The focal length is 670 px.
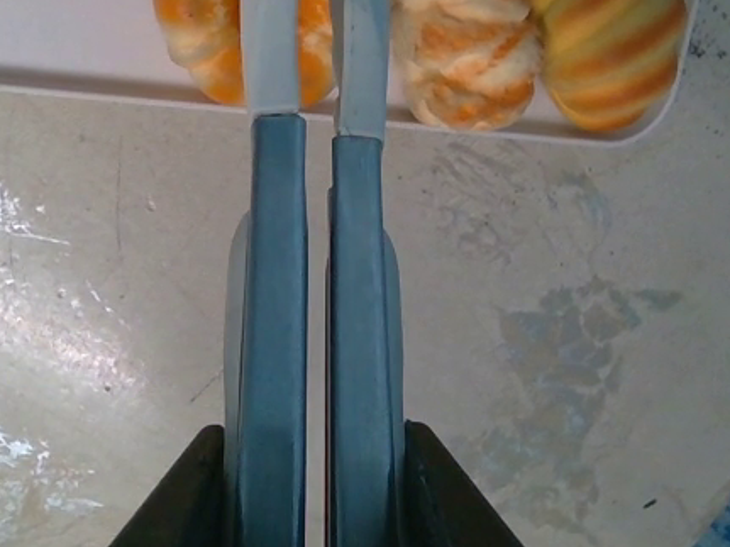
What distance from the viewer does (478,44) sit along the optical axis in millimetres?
276

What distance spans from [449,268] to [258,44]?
28.1cm

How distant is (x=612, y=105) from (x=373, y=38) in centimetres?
25.3

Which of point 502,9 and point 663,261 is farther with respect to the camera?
point 663,261

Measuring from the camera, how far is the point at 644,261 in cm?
39.8

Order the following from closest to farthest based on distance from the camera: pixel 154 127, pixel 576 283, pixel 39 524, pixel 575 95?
pixel 154 127, pixel 575 95, pixel 39 524, pixel 576 283

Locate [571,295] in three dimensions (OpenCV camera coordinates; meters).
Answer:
(0.117, 0.012, 0.392)

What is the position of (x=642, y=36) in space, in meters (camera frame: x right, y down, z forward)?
(0.119, -0.102, 0.290)

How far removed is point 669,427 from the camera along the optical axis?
0.45 m

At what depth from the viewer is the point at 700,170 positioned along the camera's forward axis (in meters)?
0.39

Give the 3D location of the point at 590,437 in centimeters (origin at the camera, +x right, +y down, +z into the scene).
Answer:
(13.9, 10.2, 43.3)

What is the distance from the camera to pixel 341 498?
0.07 metres

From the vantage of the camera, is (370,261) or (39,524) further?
(39,524)

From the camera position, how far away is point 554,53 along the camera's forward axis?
30.6 centimetres

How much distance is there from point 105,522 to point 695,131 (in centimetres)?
38.8

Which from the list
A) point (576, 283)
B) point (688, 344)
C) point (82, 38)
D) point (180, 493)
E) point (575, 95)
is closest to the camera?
point (180, 493)

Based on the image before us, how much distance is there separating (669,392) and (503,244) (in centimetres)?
16.3

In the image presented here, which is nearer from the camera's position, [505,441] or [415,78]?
[415,78]

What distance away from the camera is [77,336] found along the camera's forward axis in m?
0.32

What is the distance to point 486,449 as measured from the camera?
412 mm

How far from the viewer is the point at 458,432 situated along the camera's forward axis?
15.83 inches

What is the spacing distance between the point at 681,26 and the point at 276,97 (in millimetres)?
273
